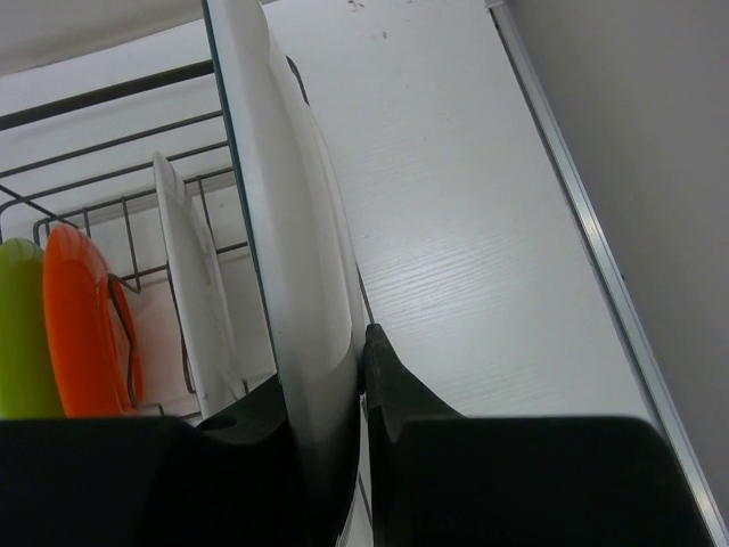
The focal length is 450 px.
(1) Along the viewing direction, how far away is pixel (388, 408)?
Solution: Around 7.9 cm.
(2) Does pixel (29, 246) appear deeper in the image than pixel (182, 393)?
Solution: no
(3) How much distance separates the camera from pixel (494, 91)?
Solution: Roughly 37.2 cm from the viewpoint.
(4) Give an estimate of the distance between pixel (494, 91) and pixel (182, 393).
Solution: 34.5 cm
